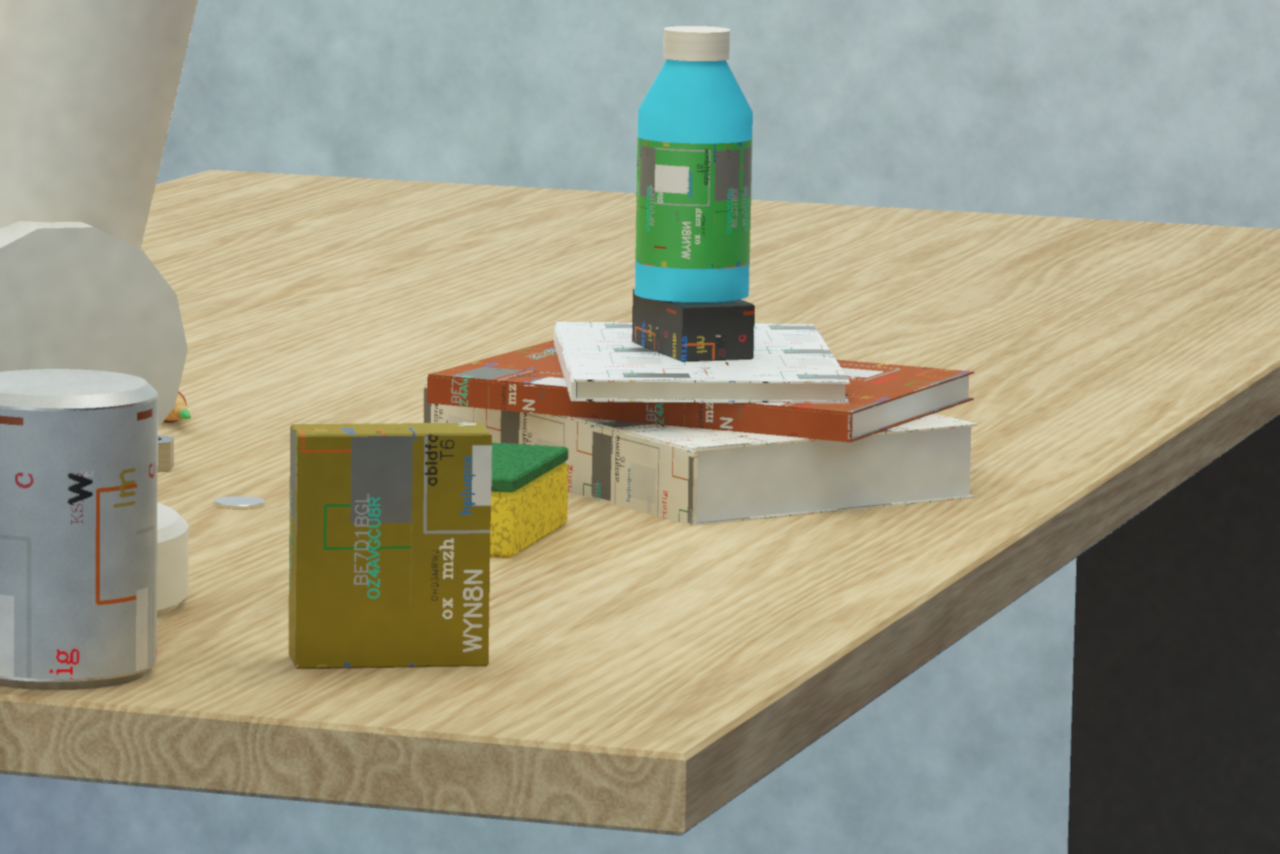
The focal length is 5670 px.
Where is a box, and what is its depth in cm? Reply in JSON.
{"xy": [695, 329], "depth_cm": 255.0}
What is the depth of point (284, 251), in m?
3.358
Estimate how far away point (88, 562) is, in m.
2.086
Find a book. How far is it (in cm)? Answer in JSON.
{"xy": [664, 378], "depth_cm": 250.2}
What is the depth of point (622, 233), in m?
3.472
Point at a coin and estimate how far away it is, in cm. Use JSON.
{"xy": [239, 502], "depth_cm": 248.9}
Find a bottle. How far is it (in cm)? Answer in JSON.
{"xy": [694, 174], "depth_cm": 255.0}
